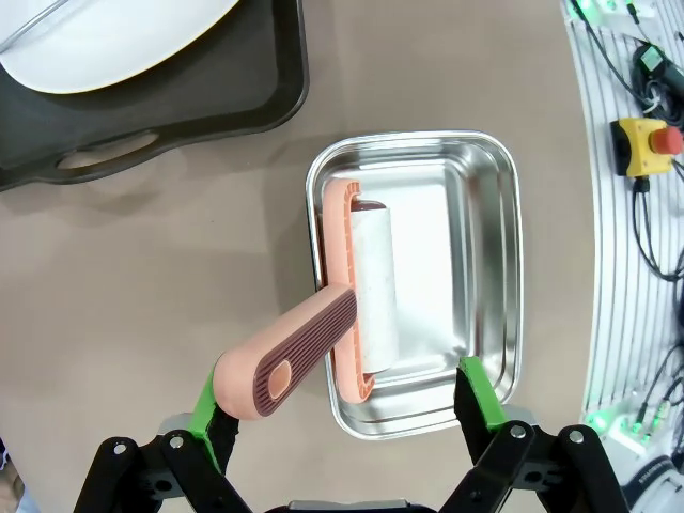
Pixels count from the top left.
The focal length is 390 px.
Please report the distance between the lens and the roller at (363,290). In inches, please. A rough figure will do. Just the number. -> 9
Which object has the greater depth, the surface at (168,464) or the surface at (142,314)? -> surface at (142,314)
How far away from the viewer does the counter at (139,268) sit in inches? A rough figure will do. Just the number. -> 10
